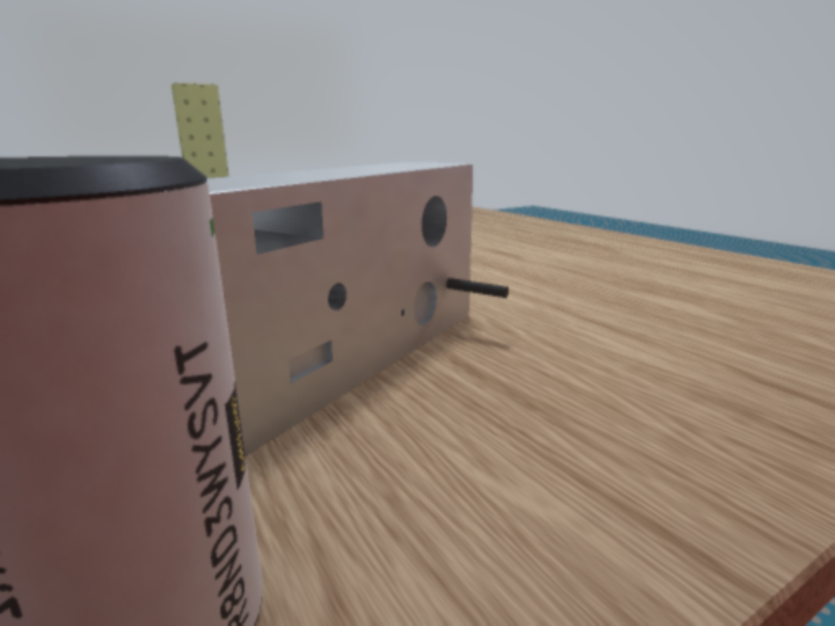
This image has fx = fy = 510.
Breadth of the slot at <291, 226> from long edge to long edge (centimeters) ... 1.6
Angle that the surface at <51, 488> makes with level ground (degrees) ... 90
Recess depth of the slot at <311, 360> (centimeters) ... 0.4
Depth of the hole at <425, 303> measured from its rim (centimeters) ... 0.4
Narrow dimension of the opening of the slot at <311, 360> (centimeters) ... 1.1
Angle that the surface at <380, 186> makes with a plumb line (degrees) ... 0
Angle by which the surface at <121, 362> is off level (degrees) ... 90
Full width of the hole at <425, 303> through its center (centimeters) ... 2.8
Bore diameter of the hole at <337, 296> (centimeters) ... 1.4
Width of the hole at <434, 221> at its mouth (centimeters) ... 3.1
